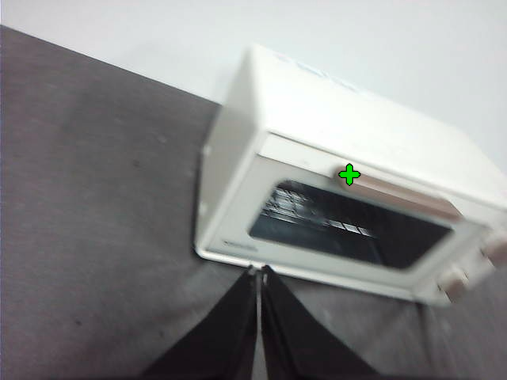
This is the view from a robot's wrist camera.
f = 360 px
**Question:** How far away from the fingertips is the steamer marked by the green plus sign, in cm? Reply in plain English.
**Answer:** Distance is 21 cm.

